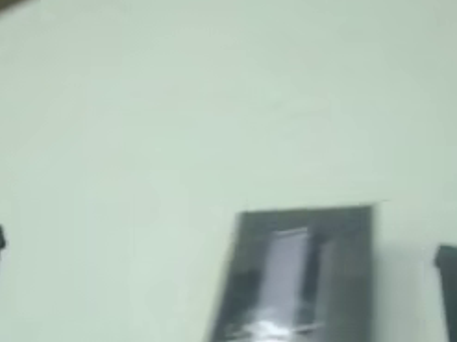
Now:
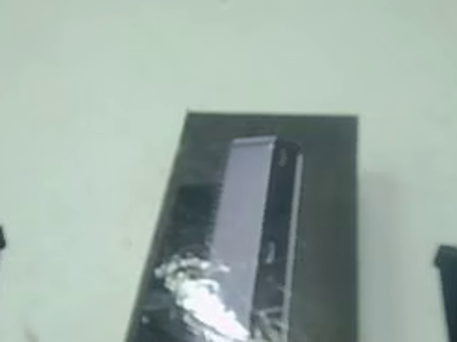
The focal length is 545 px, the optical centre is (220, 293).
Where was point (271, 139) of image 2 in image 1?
[303, 230]
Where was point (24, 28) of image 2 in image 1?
[113, 146]
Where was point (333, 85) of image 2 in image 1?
[364, 173]
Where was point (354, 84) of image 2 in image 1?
[381, 170]
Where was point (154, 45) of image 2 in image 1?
[215, 151]
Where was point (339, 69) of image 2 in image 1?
[368, 158]
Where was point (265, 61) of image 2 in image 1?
[306, 157]
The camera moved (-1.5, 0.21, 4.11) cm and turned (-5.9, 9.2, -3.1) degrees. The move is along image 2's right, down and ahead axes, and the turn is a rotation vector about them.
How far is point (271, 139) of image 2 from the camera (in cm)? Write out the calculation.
In image 1: (303, 230)
Lens distortion: small
With the camera's turn undone = (303, 230) rotated by (5.9, -9.2, 3.1) degrees = (220, 176)
Shift in x = 220 - 271 = -51 px
Pixels from centre = 220 - 220 = 0 px
Depth = (focal length * move right - pixels from centre * move ahead) / shift = (545 * (-1.5) - 0 * 4.11) / (-51) = (-817.5 - 0) / (-51) = -817.5 / (-51) = 16.0 cm
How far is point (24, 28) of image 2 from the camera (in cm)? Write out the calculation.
In image 1: (113, 146)
Lens distortion: small
With the camera's turn undone = (113, 146) rotated by (5.9, -9.2, 3.1) degrees = (23, 67)
Shift in y = 67 - 28 = 39 px
Pixels from centre = 67 - 293 = -226 px
Depth = (focal length * move down - pixels from centre * move ahead) / shift = (545 * 0.21 - (-226) * 4.11) / 39 = (114.45 - (-928.86)) / 39 = 1043.31 / 39 = 26.8 cm
